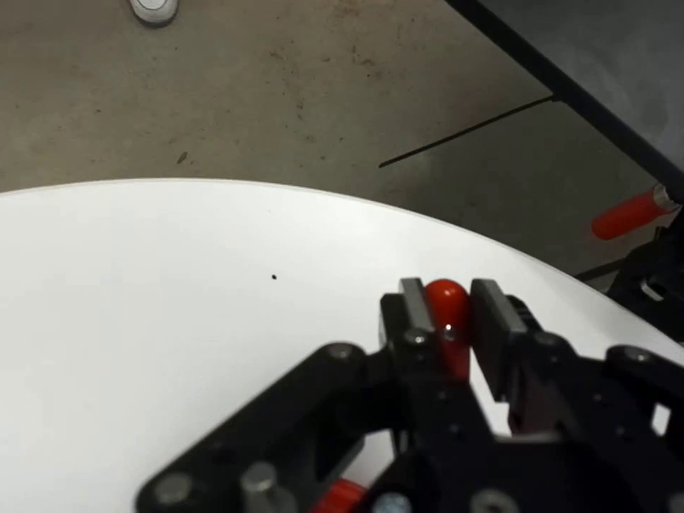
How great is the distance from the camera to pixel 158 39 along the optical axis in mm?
1149

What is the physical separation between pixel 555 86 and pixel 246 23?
3.491ft

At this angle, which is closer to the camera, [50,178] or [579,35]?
[579,35]

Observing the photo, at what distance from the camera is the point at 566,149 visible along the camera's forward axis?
117.1 centimetres

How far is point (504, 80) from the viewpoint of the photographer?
1.203m

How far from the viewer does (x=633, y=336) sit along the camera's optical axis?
11.78 inches

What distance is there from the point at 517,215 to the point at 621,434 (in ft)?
3.577

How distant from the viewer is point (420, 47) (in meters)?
1.204

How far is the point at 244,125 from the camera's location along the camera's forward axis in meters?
1.118

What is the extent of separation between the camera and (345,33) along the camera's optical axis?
119.5 centimetres

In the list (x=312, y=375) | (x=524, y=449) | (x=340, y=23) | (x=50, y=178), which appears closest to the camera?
(x=524, y=449)

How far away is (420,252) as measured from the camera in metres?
0.298

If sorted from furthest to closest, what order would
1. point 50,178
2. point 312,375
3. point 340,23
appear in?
point 340,23
point 50,178
point 312,375

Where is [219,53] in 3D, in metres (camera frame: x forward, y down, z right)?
(1.153, -0.447, -0.270)

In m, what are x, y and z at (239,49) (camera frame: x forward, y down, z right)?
(1.159, -0.457, -0.226)

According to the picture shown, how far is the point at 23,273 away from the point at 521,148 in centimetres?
108.3

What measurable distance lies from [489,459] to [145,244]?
243 millimetres

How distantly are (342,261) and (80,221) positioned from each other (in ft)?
0.467

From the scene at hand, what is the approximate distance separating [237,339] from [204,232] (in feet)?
0.202

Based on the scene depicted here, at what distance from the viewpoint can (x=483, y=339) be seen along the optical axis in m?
0.148

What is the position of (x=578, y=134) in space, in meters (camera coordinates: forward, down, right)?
(1.184, -0.279, 0.540)

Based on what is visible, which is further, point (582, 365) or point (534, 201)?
point (534, 201)

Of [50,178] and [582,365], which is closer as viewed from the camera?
[582,365]
